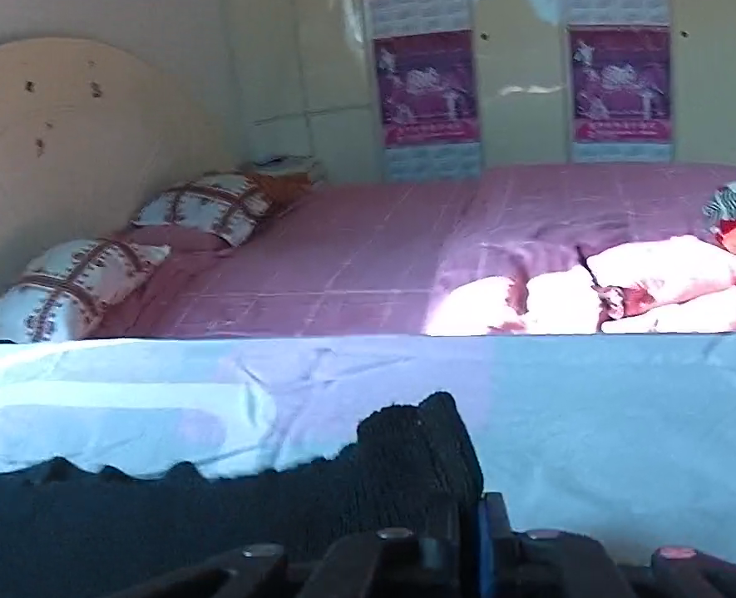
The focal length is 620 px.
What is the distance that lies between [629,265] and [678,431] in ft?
2.694

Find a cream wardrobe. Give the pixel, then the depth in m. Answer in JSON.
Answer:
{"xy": [526, 3], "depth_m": 2.124}

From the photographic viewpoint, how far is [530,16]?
2142mm

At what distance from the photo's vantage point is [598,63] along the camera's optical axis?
2.157m

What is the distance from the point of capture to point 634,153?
2260 millimetres

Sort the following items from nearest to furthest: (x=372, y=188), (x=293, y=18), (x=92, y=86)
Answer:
(x=92, y=86) < (x=372, y=188) < (x=293, y=18)

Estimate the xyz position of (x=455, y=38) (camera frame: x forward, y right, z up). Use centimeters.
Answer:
(224.4, 30.2, 101.2)

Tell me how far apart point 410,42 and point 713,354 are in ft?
7.380

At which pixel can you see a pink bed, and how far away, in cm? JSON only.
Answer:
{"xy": [360, 261], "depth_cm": 137.7}

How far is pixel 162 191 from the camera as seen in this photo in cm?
195.9

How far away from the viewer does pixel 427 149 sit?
2.451 metres

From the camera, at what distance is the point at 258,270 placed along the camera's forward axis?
1426mm

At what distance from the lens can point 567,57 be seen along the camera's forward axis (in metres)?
2.177

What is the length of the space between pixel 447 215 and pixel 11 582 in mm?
1476

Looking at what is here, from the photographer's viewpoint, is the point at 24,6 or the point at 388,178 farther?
the point at 388,178

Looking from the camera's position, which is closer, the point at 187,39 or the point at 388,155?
the point at 187,39

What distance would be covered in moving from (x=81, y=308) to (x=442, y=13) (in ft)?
5.806

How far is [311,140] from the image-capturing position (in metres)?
2.527

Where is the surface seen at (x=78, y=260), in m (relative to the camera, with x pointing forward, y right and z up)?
(1.183, -0.599, 0.090)
